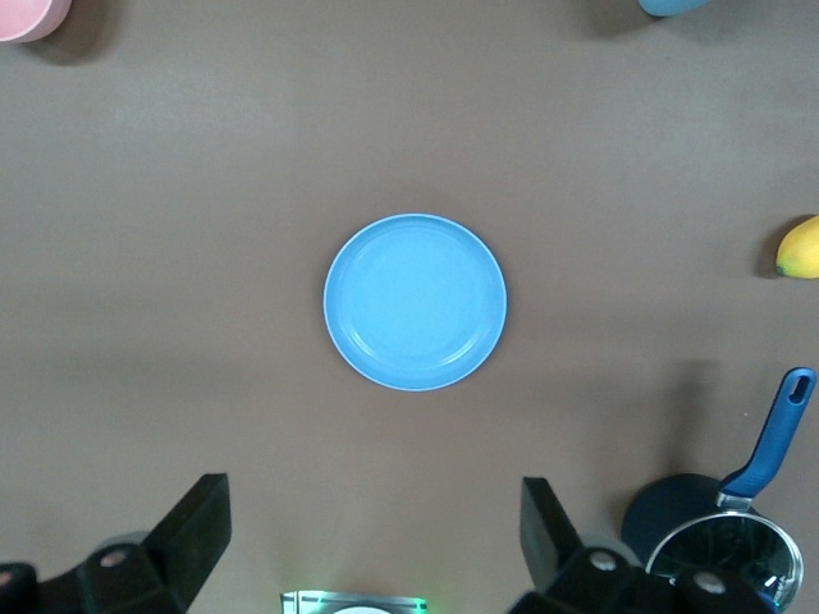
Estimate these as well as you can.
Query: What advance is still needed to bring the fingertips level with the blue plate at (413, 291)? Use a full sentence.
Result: Along the tool axis, the blue plate at (413, 291) sits beyond the tool tip by 15.8 in.
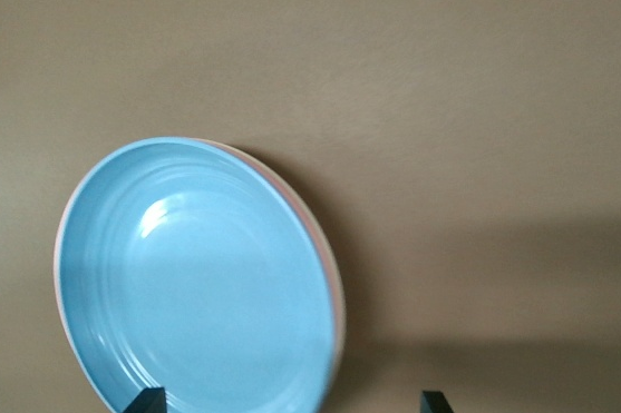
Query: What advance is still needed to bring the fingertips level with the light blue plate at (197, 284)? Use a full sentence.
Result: Along the tool axis, the light blue plate at (197, 284) sits beyond the tool tip by 4.9 in.
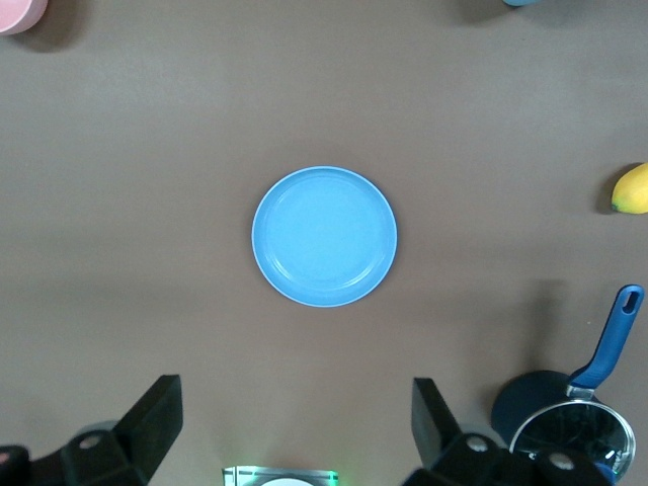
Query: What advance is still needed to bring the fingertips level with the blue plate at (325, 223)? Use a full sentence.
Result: Along the tool axis, the blue plate at (325, 223) sits beyond the tool tip by 15.7 in.
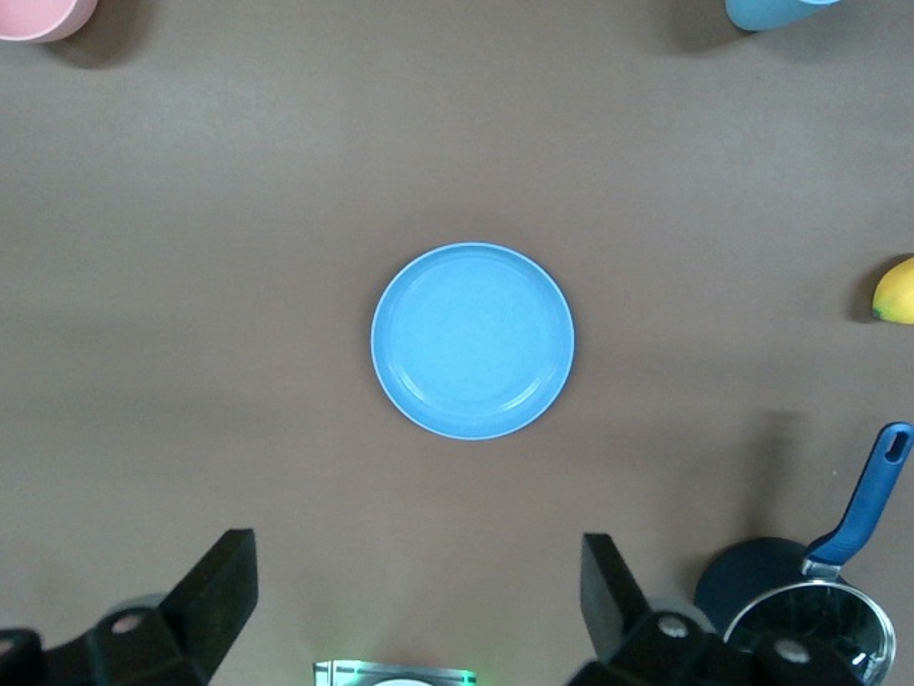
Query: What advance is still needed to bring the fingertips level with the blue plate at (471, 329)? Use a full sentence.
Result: Along the tool axis, the blue plate at (471, 329) sits beyond the tool tip by 15.9 in.
